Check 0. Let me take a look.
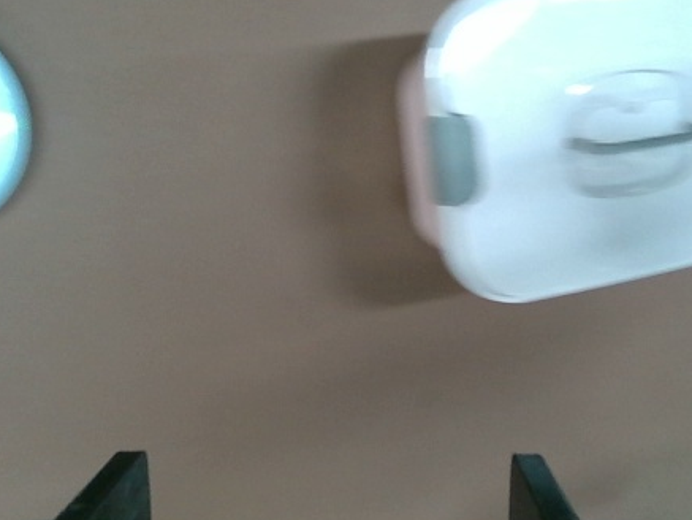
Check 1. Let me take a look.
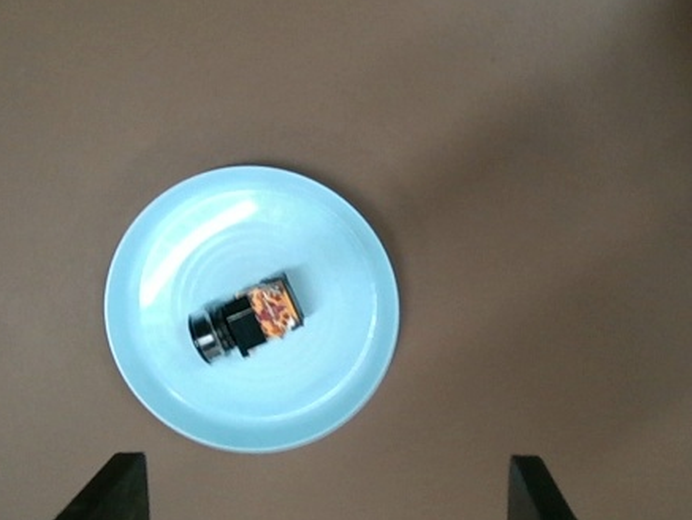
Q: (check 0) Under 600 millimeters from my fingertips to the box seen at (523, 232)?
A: yes
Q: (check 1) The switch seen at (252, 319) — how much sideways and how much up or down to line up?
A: 61 millimeters left; 4 millimeters up
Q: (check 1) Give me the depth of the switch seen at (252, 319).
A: 377 millimeters
